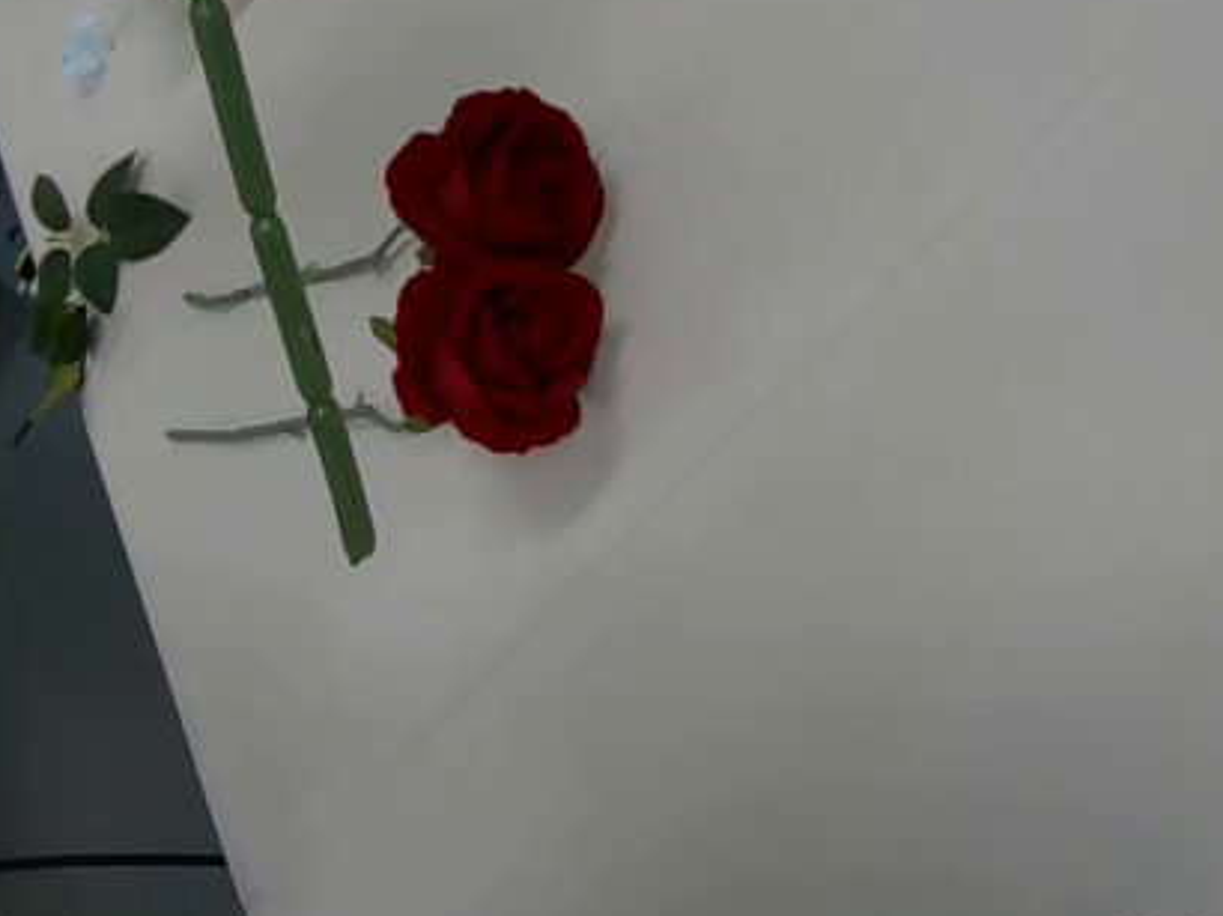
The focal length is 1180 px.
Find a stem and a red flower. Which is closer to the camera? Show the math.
Stem: at (371, 261), depth ≈ 61.8 cm
Red flower: at (511, 168), depth ≈ 50.8 cm
Depths: 50.8 < 61.8
Answer: red flower
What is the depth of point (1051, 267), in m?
0.406
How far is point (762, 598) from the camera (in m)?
0.436
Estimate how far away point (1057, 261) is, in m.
0.405
